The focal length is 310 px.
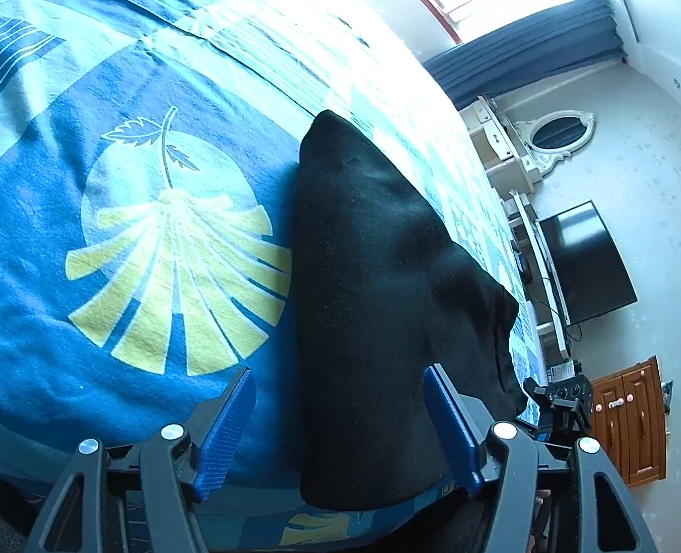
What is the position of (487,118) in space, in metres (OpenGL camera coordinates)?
(1.381, 1.516, -2.425)

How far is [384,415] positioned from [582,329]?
2160 mm

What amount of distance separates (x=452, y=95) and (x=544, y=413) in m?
3.278

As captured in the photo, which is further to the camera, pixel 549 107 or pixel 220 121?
pixel 549 107

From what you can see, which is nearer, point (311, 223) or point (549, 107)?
point (311, 223)

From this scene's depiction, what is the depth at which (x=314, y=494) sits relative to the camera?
0.121 m

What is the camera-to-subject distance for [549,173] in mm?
2231

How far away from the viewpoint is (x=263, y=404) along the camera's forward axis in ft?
0.455

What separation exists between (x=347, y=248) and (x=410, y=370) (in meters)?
0.081

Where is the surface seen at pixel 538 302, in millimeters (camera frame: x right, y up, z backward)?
(1268, -156, -1694)

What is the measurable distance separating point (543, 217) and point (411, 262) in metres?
2.574

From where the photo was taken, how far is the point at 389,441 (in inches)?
5.61

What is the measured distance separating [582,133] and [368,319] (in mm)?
3269

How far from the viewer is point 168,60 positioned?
161 millimetres

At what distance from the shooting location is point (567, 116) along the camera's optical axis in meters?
2.201

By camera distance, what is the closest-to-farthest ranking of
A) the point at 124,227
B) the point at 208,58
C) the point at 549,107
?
the point at 124,227 → the point at 208,58 → the point at 549,107

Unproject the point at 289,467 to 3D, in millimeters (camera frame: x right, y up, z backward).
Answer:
(-26, -98, -136)

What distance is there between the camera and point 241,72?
0.218 m

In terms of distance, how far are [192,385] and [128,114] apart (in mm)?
152

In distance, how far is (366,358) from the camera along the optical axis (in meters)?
0.155

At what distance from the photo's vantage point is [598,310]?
1375mm

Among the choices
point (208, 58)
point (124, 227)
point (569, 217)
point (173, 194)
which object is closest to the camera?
point (124, 227)

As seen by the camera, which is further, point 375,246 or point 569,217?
point 569,217
